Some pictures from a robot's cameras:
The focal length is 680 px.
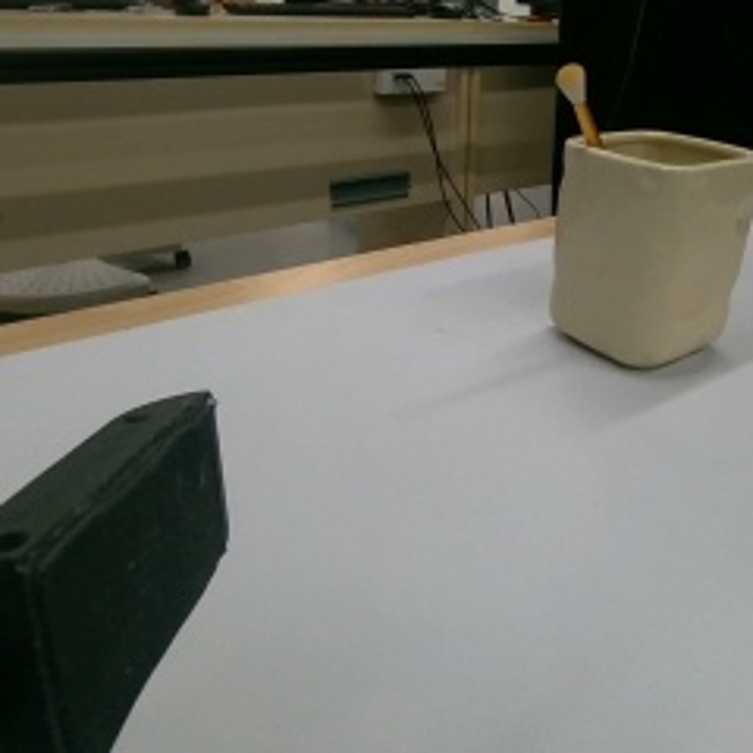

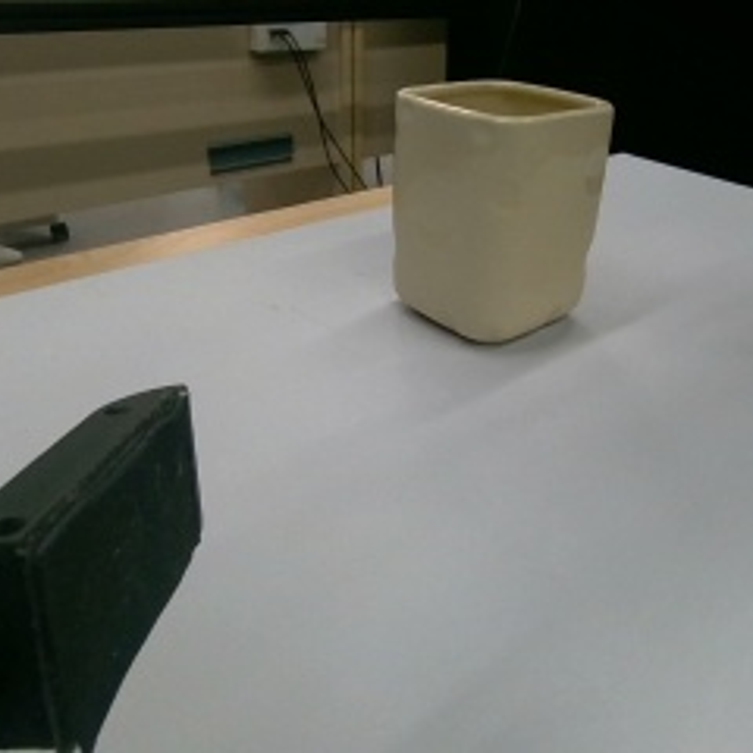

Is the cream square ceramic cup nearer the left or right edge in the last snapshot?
Right.

